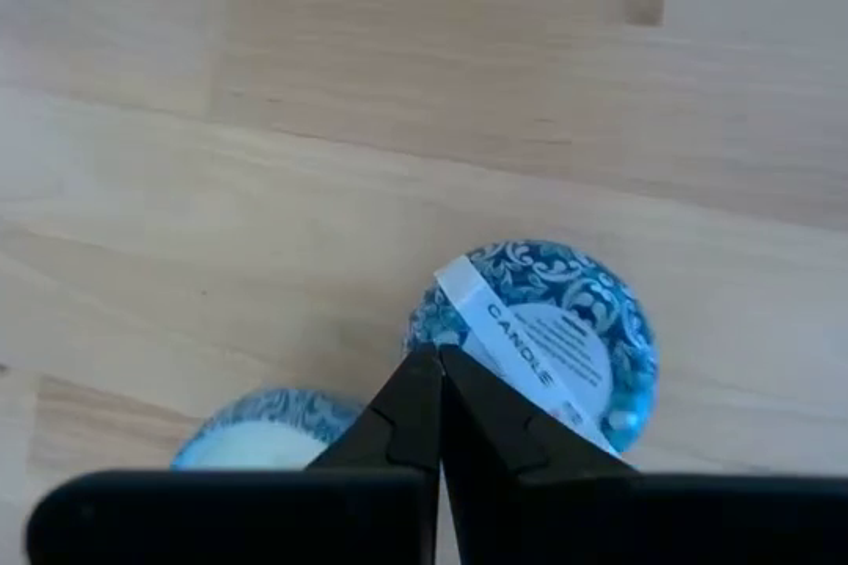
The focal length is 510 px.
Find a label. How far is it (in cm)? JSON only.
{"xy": [544, 350], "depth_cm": 11.5}
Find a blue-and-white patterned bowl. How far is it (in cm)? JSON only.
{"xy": [275, 429], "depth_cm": 12.5}
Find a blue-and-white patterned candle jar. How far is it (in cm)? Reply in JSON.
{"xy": [575, 306], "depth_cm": 11.5}
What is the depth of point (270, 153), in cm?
15.9
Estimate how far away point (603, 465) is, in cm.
6.0
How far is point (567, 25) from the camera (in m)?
0.144
